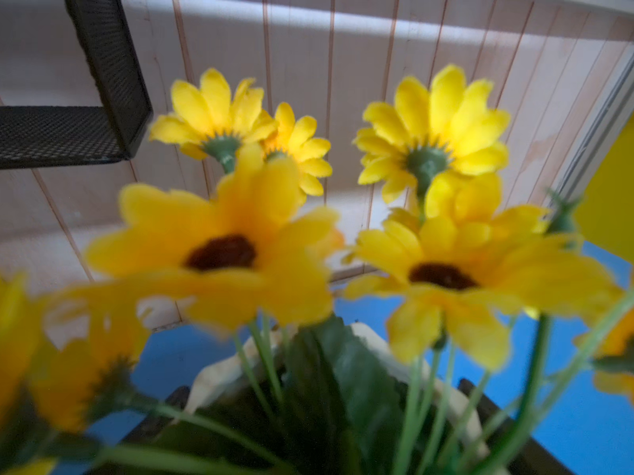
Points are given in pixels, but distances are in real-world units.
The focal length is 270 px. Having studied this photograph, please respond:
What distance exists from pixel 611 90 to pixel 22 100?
805mm

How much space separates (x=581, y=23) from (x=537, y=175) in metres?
0.225

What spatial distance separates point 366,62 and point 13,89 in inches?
12.12

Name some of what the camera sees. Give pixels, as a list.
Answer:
- black mesh basket (31,131)

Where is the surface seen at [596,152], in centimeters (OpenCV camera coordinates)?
(53.8, -15.3, 50.2)

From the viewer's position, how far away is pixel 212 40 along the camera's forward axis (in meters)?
0.240

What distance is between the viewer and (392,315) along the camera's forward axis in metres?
0.063

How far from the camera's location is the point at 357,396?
0.240ft

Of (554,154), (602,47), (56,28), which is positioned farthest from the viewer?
(554,154)

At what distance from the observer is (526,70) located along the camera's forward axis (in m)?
0.381

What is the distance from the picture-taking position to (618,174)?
10.20 inches

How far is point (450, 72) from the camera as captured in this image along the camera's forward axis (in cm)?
10.6

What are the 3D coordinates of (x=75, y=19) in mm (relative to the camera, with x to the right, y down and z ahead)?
(-88, -75, 101)

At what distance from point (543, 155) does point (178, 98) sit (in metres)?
0.611

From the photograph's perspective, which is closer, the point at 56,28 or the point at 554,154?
the point at 56,28

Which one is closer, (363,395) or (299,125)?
(363,395)

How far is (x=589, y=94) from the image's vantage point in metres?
0.453

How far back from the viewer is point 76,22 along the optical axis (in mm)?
101
